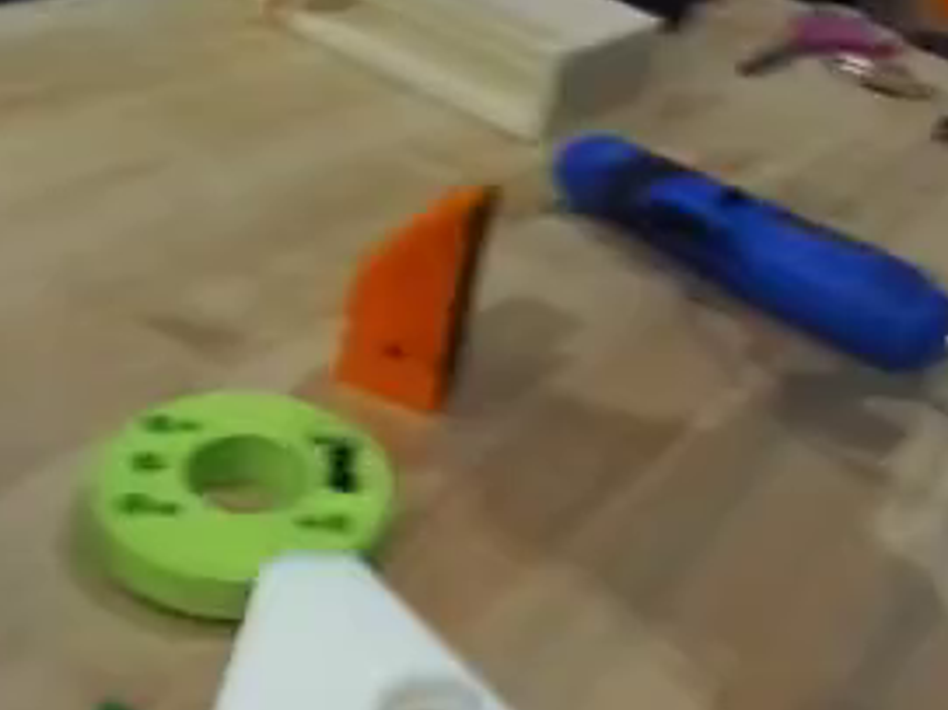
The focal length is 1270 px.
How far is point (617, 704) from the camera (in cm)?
36.6
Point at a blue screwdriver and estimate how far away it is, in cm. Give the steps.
Position in the image: (753, 257)
Opposite edges: (743, 303), (786, 207)
Apparent span = √((786 - 743)² + (303 - 207)²) = 105 px
True span ≈ 4.6 cm
Depth = focal length × true span / apparent span = 1270 × 4.6 / 105 = 55.6 cm
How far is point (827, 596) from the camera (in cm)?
42.6
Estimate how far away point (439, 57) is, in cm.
70.4
